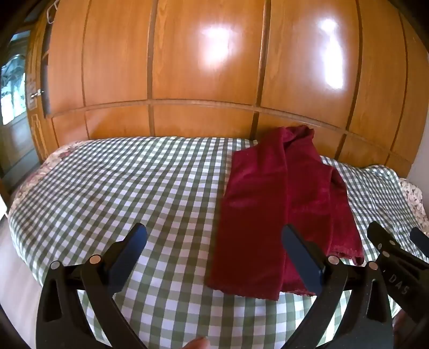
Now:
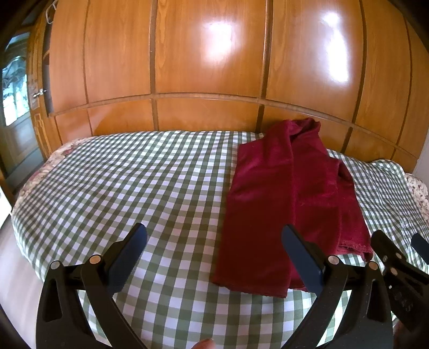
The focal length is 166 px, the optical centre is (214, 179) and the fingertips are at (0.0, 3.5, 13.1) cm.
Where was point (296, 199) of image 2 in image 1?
[289, 206]
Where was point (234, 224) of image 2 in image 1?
[229, 230]
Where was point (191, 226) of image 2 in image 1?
[186, 232]
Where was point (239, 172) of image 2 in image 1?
[233, 179]
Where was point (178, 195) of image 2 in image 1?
[174, 201]
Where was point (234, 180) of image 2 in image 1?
[228, 187]
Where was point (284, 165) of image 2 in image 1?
[278, 173]
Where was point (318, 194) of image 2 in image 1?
[311, 201]
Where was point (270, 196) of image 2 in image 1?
[264, 203]
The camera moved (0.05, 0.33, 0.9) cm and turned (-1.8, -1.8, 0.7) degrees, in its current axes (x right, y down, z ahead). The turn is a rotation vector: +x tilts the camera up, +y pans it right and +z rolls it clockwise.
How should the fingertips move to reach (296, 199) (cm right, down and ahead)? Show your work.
In image 1: (289, 206)
Lens distortion: small
With the camera's turn undone = (289, 206) rotated by (1.8, 1.8, -0.7) degrees = (295, 200)
Shift in x = 295 - 296 = -1 px, too small to triangulate
Depth by eye ~ 28.2 cm
Right of the camera ~ 15.4 cm
Down from the camera ~ 3.7 cm
Offset = (right, down, depth) - fingertips = (15.4, 3.7, 28.2) - (0.0, 3.5, 13.1) = (15.4, 0.2, 15.1) cm
Between the fingers? no
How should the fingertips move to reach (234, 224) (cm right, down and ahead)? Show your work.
In image 1: (229, 230)
Lens distortion: small
With the camera's turn undone = (229, 230) rotated by (1.8, 1.8, -0.7) degrees = (235, 224)
Shift in x = 235 - 234 = 1 px, too small to triangulate
Depth by eye ~ 24.8 cm
Right of the camera ~ 3.2 cm
Down from the camera ~ 7.0 cm
Offset = (right, down, depth) - fingertips = (3.2, 7.0, 24.8) - (0.0, 3.5, 13.1) = (3.2, 3.5, 11.7) cm
Between the fingers? no
